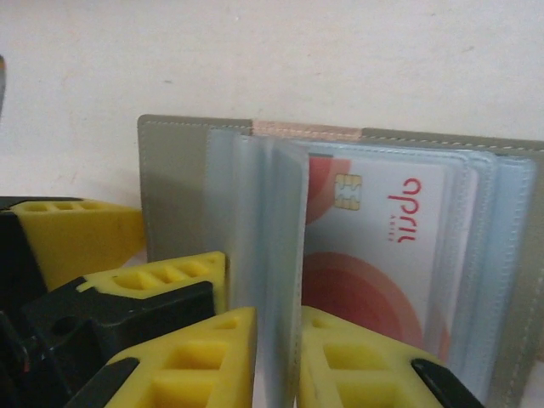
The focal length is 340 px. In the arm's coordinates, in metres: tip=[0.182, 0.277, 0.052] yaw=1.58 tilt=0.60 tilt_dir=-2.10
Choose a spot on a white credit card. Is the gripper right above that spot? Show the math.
White credit card: pixel (374, 246)
Going straight down, the gripper lands at: (313, 289)
Error right in the image ≈ 0.020 m
Error up in the image ≈ 0.019 m
Image right, in the arm's axes = (cos(yaw), sin(yaw)) = (cos(1.58), sin(1.58)) = (-0.009, 1.000)
Image up, in the arm's axes = (-sin(yaw), cos(yaw)) = (-1.000, -0.009)
Move = error right · image right + error up · image up = 0.020 · (-0.009, 1.000) + 0.019 · (-1.000, -0.009) = (-0.019, 0.020) m
Goal = tip + move = (0.182, 0.277) + (-0.019, 0.020) = (0.163, 0.297) m
Distance to move = √((-0.019)² + 0.020²) = 0.028 m
Lined up (within 0.02 m)? 0.028 ≥ 0.02, so no
